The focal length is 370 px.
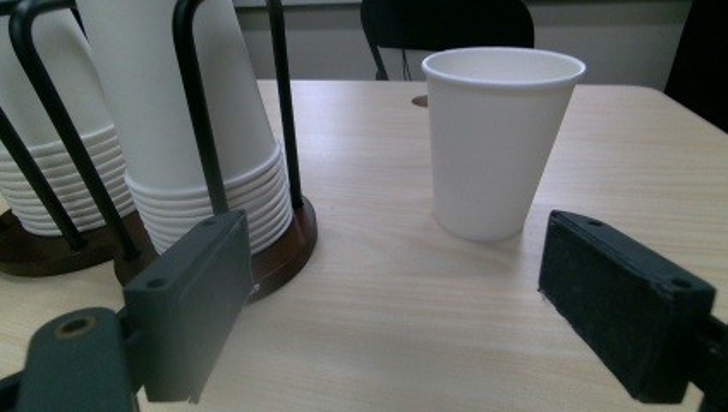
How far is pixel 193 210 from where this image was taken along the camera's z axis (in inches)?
6.40

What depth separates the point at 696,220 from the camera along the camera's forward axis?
211 millimetres

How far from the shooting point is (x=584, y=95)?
420mm

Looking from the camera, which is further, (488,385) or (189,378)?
(488,385)

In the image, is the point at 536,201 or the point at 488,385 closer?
the point at 488,385

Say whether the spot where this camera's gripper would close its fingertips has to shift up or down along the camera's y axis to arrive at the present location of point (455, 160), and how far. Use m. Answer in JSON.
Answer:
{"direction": "up", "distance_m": 0.031}

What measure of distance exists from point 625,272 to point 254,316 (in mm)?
143

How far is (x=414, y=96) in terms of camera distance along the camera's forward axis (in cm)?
43.8

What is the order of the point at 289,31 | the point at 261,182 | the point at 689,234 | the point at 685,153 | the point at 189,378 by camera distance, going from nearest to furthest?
the point at 189,378
the point at 261,182
the point at 689,234
the point at 685,153
the point at 289,31

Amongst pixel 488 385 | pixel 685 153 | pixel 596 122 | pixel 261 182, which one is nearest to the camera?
pixel 488 385

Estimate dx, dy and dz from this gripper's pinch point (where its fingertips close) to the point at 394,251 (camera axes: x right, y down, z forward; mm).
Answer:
(8, 16, 89)

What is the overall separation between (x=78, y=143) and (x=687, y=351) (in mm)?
207

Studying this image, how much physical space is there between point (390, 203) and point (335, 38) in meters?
1.44

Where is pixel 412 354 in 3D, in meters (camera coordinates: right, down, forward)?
(0.020, 0.058, 0.146)

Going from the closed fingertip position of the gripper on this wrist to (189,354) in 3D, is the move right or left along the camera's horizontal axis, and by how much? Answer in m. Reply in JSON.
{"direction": "left", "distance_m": 0.041}

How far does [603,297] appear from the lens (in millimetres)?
75

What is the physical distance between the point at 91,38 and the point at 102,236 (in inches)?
4.45

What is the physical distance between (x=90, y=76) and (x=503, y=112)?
0.699ft

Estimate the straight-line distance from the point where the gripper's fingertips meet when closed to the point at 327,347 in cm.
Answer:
6.7

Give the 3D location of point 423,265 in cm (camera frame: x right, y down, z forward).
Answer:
(3.1, 3.0, 19.1)

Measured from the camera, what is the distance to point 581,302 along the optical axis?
0.08 metres

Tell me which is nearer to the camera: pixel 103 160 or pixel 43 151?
pixel 43 151

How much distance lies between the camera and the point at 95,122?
0.20m

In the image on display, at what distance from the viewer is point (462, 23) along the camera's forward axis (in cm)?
83.7

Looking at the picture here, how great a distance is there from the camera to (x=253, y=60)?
5.363 ft

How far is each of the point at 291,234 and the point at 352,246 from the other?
35 mm

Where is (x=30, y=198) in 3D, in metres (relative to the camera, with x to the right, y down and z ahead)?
(-0.178, -0.005, 0.198)
